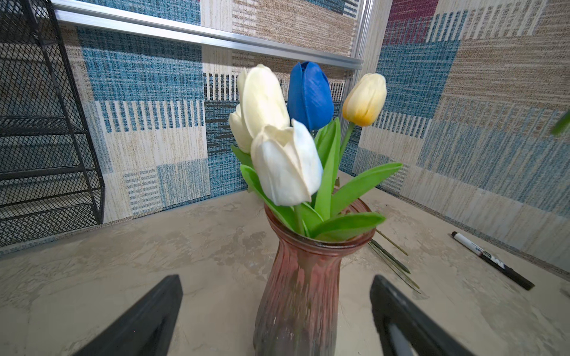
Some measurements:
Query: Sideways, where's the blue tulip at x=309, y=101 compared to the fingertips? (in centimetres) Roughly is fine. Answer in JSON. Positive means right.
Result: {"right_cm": 2}
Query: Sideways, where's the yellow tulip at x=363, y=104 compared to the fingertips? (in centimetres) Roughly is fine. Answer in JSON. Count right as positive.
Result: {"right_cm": 8}
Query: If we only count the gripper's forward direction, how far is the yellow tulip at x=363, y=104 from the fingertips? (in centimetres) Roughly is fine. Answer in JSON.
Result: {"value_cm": 12}
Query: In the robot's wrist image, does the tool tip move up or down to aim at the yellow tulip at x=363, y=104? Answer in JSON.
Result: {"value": "up"}
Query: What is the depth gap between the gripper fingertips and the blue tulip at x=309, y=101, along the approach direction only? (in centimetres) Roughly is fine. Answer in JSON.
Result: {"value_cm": 7}
